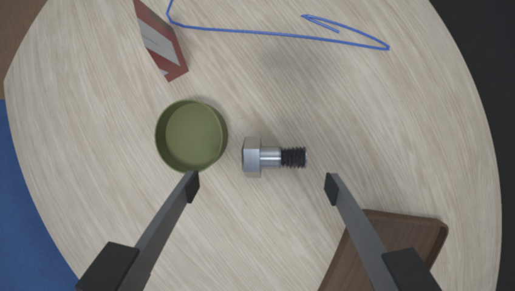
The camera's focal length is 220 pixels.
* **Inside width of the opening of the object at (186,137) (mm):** 63
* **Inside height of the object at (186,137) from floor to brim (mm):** 18
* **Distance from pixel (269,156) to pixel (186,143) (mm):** 81
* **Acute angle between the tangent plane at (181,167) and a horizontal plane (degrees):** 87
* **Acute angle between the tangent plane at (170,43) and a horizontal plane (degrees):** 90
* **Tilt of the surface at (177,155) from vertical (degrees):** 89
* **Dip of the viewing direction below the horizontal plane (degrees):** 82
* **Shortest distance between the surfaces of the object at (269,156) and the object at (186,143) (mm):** 17
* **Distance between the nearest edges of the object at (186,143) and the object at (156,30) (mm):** 29
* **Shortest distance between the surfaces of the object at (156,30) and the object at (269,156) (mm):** 86
